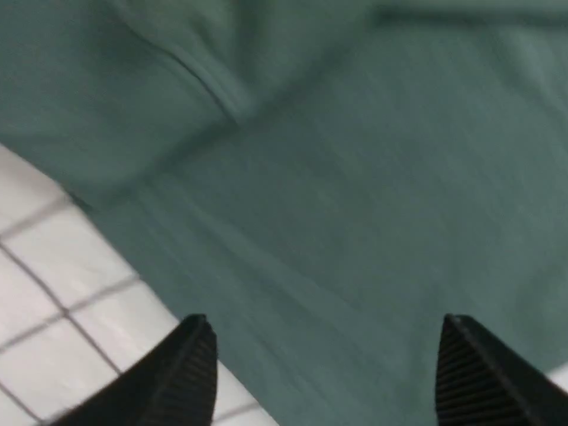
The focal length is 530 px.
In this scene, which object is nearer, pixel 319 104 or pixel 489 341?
pixel 489 341

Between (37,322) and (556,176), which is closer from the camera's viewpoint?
(556,176)

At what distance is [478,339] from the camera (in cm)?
9.9

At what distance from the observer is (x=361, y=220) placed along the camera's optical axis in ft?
0.646

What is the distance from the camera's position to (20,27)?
18.2 cm

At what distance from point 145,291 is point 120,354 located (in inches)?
1.34

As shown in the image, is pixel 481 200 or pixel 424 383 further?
pixel 424 383

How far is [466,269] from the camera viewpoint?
0.201 m

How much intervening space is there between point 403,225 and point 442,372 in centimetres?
9.0

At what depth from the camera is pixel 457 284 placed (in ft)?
0.670

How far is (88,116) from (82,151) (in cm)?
1.3

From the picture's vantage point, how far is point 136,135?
191 millimetres

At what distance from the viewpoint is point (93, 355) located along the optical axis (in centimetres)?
22.9

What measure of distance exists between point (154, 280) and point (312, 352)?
71mm

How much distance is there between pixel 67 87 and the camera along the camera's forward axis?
0.615 feet

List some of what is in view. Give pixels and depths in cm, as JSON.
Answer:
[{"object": "green cloth", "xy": [386, 194], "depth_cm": 19.2}]

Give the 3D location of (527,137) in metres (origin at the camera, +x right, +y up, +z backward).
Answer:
(0.084, 0.026, -0.181)

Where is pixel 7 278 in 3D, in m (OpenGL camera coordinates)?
(-0.108, -0.026, -0.218)
